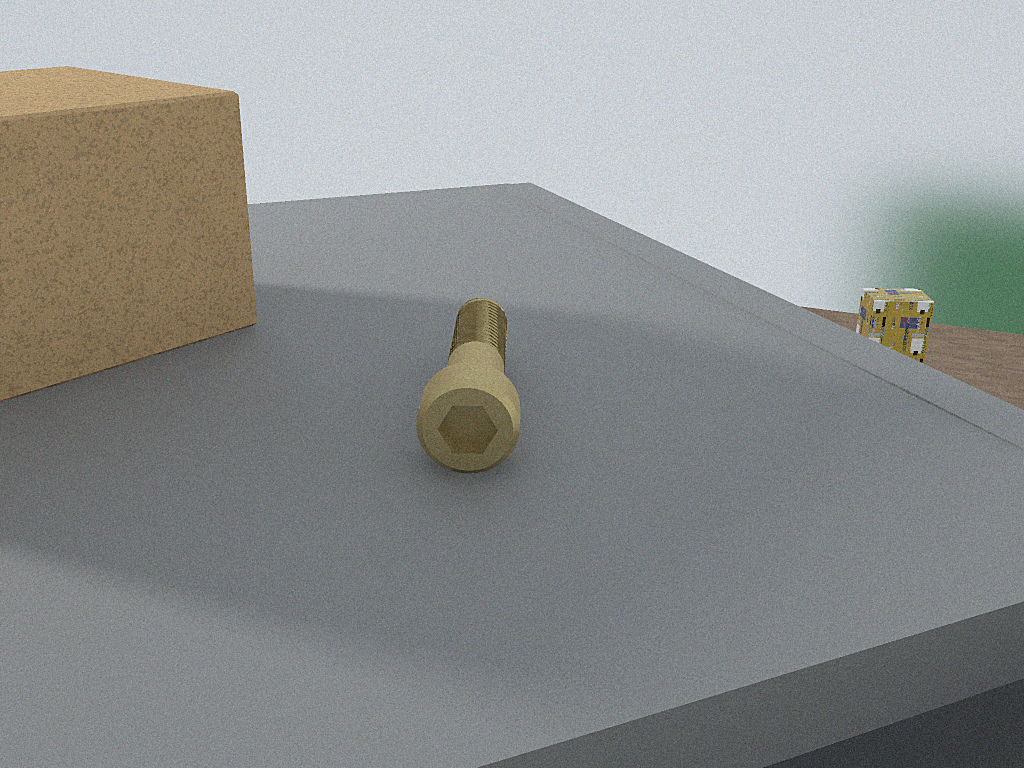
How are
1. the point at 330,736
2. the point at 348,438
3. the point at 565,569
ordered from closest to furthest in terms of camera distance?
the point at 330,736 → the point at 565,569 → the point at 348,438

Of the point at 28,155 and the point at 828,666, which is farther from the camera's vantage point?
the point at 28,155

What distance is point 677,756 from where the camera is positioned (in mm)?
140

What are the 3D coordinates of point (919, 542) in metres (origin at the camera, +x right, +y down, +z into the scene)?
(0.067, 0.026, 0.175)

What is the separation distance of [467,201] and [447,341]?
0.151 meters

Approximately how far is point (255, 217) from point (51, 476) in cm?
19.5

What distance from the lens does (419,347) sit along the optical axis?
0.840ft

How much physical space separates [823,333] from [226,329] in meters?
0.147

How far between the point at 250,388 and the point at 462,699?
0.113m

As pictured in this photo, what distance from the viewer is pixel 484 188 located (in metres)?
0.421

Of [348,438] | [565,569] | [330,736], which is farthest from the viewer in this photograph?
[348,438]

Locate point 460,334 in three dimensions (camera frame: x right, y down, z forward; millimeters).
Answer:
(-11, -10, 224)

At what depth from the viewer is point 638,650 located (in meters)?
0.148

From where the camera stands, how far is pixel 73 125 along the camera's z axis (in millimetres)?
219

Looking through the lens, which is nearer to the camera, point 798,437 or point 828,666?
point 828,666

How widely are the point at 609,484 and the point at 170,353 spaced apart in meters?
0.115

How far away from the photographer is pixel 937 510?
0.185 m

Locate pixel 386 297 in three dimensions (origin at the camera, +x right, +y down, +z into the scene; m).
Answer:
(-0.034, -0.023, 0.291)

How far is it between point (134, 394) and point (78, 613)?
0.082 meters

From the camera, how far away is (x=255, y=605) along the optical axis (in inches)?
6.15

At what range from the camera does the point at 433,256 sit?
0.330 metres

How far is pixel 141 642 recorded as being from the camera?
148mm
